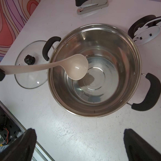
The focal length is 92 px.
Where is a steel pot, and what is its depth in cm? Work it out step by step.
Position in the image: (123, 48)
Opposite edges: (62, 39), (127, 101)
Size in pixels = √((127 − 62)² + (101 − 39)²) = 90 px
Real size ≈ 27.0 cm
Distance from the camera = focal length × real size ÷ size in pixels = 92 × 27.0 ÷ 90 = 27.6 cm
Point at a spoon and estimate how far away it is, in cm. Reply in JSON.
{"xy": [78, 67], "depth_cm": 31.5}
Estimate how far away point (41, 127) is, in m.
0.379
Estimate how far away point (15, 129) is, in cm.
40.0
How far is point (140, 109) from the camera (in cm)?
20.8
